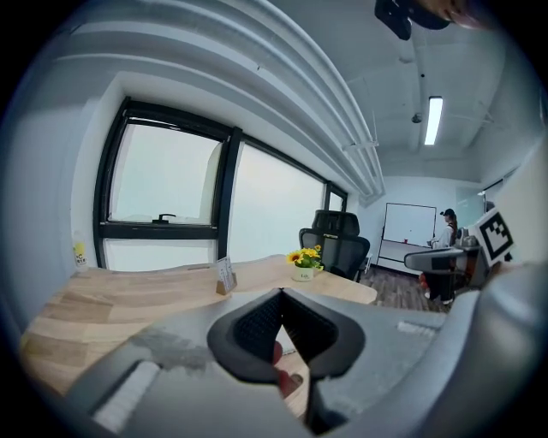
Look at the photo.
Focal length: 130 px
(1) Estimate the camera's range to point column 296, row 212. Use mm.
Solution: 1665 millimetres.
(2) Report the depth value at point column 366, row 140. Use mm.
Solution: 1077 millimetres.
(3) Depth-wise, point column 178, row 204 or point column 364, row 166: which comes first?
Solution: Point column 178, row 204.
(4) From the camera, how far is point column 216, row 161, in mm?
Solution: 934 millimetres.
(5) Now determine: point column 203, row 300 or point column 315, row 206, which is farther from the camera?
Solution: Point column 315, row 206.
